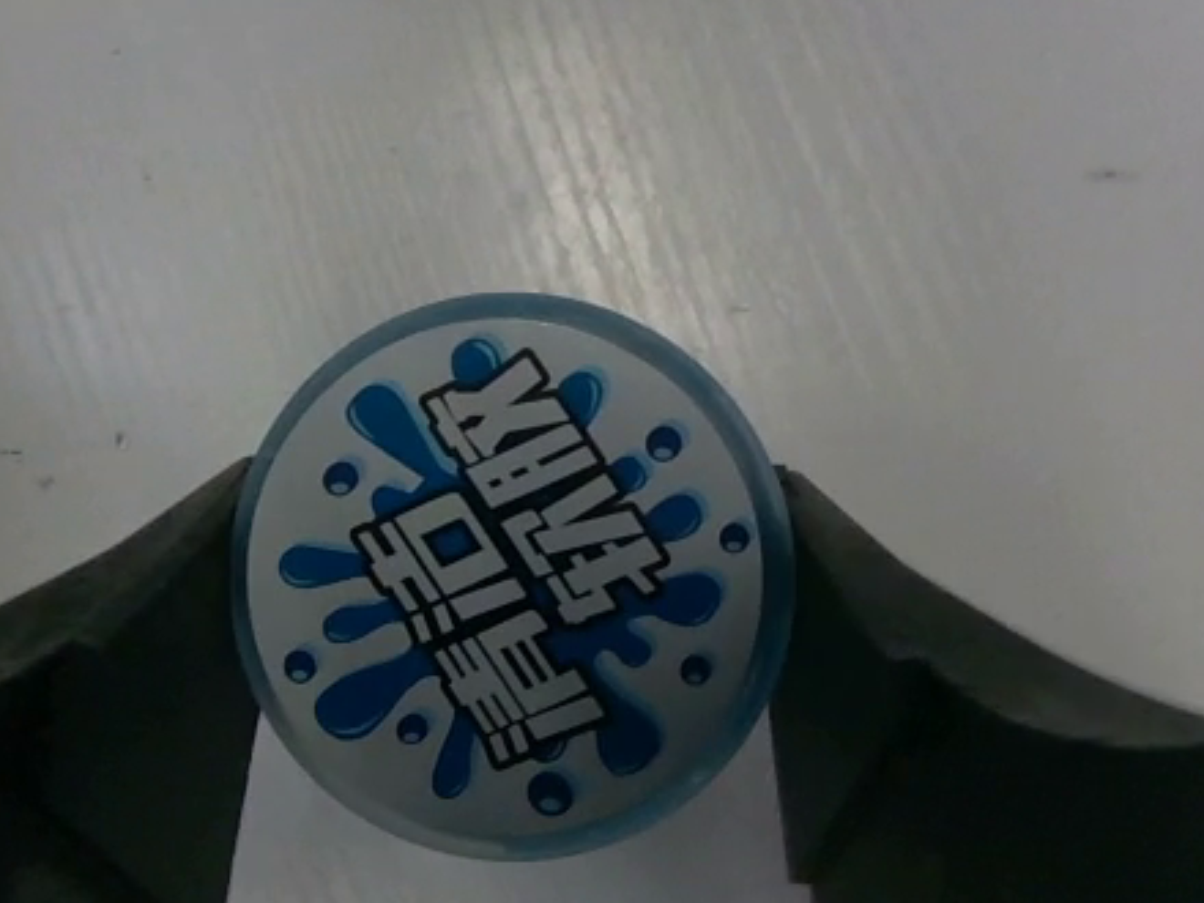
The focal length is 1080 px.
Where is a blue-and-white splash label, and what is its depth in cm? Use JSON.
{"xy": [515, 576], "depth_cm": 12.0}
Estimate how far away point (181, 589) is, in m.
0.101
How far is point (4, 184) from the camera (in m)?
0.195
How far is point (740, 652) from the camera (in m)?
0.118
